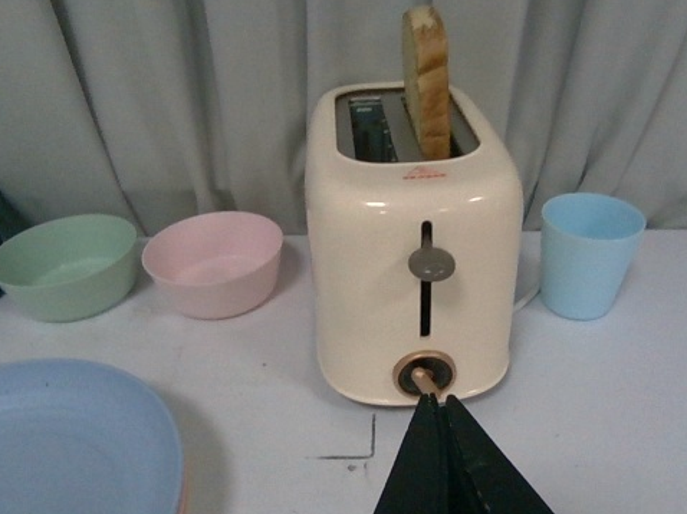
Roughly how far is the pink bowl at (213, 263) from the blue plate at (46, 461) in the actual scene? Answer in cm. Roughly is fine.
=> About 23 cm.
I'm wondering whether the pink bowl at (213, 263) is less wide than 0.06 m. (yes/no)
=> No.
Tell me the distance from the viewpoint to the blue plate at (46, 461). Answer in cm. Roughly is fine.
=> About 35 cm.
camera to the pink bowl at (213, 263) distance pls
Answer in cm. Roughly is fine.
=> About 53 cm.
